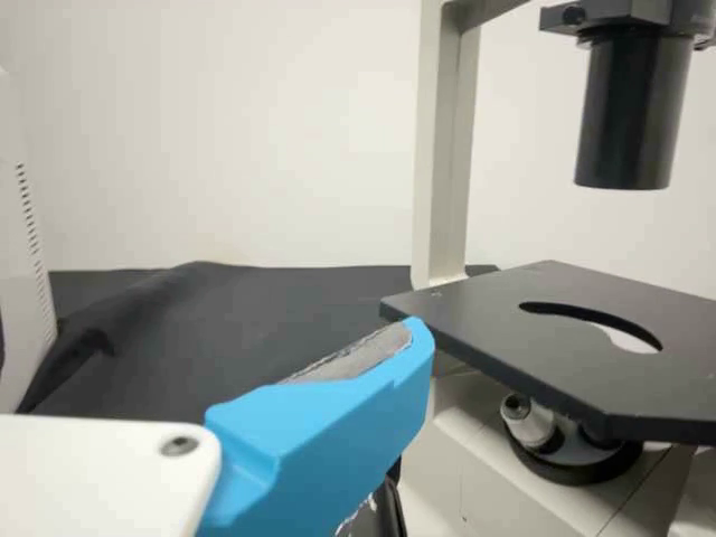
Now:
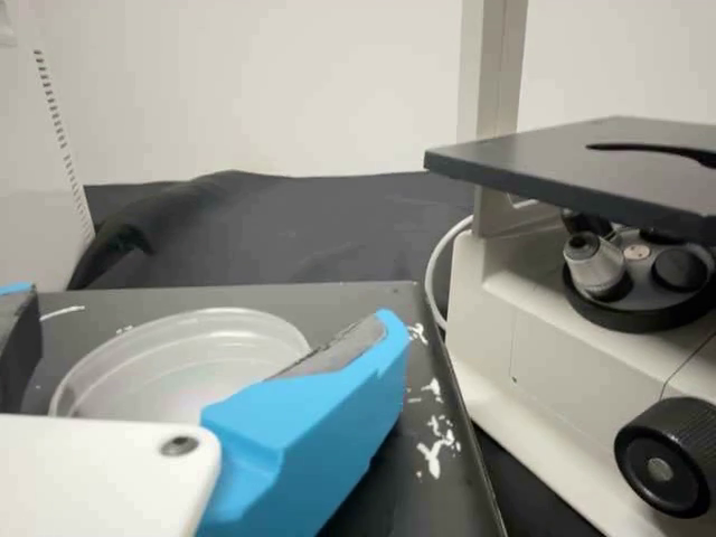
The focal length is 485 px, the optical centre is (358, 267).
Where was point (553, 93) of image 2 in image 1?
[506, 205]
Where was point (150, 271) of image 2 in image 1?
[110, 375]
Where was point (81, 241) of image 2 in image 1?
[41, 344]
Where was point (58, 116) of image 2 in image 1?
[35, 224]
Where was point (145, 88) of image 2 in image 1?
[123, 182]
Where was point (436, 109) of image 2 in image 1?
[401, 212]
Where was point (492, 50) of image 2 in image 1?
[441, 209]
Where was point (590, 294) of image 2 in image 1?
[526, 446]
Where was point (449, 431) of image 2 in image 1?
out of view
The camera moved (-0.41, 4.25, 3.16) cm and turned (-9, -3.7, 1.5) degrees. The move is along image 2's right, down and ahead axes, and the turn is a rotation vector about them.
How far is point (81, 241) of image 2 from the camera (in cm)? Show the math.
In image 1: (41, 344)
Lens distortion: small
With the camera's turn undone = (41, 344) rotated by (9, 3.7, -1.5) degrees = (89, 273)
Parallax in y = 273 - 241 = 32 px
Pixels from centre = 273 - 267 = 6 px
Depth = (focal length * move down - pixels from centre * move ahead) / parallax = (485 * 4.25 - 6 * 3.16) / 32 = (2061.25 - 18.96) / 32 = 2042.29 / 32 = 63.8 cm
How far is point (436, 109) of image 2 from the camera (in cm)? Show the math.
In image 1: (401, 212)
Lens distortion: small
With the camera's turn undone = (401, 212) rotated by (9, 3.7, -1.5) degrees = (432, 130)
Parallax in y = 130 - 109 = 21 px
Pixels from centre = 130 - 267 = -137 px
Depth = (focal length * move down - pixels from centre * move ahead) / parallax = (485 * 4.25 - (-137) * 3.16) / 21 = (2061.25 - (-432.92)) / 21 = 2494.17 / 21 = 118.8 cm
